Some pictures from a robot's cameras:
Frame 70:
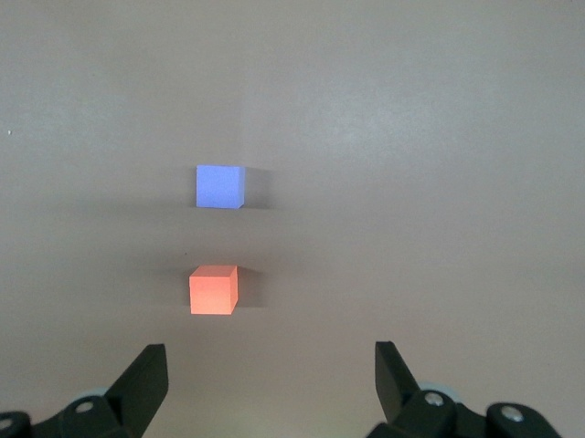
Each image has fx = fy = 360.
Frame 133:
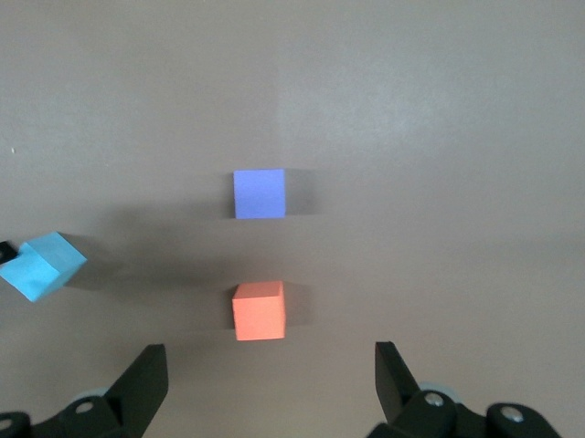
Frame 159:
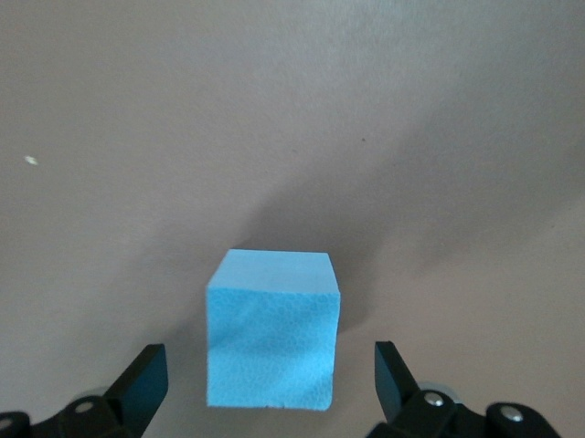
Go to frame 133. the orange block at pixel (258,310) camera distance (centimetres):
46.7
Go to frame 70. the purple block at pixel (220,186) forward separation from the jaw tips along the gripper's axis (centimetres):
34.9
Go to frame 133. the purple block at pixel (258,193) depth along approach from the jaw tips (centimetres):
27.9
